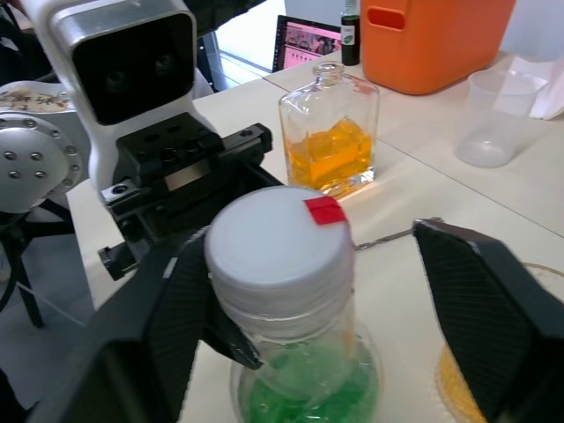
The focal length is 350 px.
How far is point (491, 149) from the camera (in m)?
0.417
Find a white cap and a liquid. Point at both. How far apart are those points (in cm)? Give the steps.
White cap: pixel (280, 266), depth ≈ 7.5 cm
Liquid: pixel (330, 162), depth ≈ 36.7 cm
Gap across the image ≈ 7.9 cm
Depth gap = 36.7 − 7.5 = 29.2 cm
Total distance = √(gap across the image² + depth gap²) = √(7.9² + 29.2²) = 30.2 cm
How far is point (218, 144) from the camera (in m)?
0.139
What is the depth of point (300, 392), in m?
0.110
